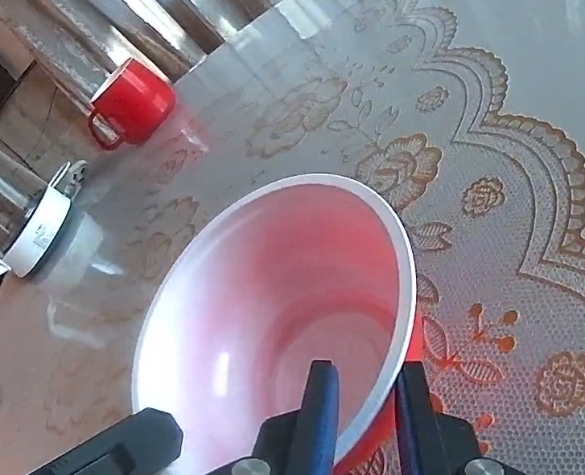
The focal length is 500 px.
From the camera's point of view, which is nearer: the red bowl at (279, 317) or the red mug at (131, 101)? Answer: The red bowl is closer.
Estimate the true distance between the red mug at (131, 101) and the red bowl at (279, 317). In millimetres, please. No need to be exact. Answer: They're about 455 mm apart.
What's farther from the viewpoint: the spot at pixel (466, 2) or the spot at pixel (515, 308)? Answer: the spot at pixel (466, 2)
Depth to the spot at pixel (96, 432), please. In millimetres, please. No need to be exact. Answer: About 290 mm.
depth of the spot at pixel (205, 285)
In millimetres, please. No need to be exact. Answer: Approximately 199 mm.
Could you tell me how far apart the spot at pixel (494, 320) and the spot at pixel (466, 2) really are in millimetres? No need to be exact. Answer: Around 250 mm.
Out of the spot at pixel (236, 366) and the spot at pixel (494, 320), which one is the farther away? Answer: The spot at pixel (236, 366), it's more distant.
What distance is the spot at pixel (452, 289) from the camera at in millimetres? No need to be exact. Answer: It's 181 mm away.
